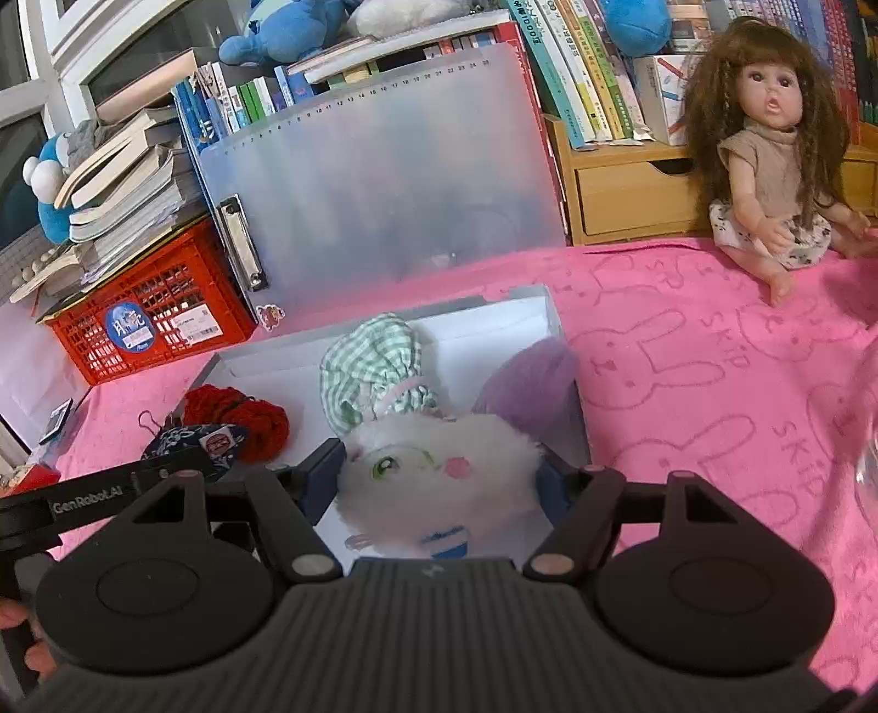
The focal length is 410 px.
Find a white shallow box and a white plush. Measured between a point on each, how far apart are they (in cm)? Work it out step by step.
White shallow box: at (467, 335), depth ≈ 30.4 cm
White plush: at (425, 493), depth ≈ 11.6 cm
Offset across the image ≈ 6.0 cm
Depth offset = 30.4 − 11.6 = 18.8 cm
Total distance = √(offset across the image² + depth offset²) = √(6.0² + 18.8²) = 19.7 cm
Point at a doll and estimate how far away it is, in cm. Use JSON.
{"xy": [757, 142], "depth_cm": 23.7}
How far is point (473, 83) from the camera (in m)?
0.30
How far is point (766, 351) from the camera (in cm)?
21.1
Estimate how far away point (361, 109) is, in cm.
32.1
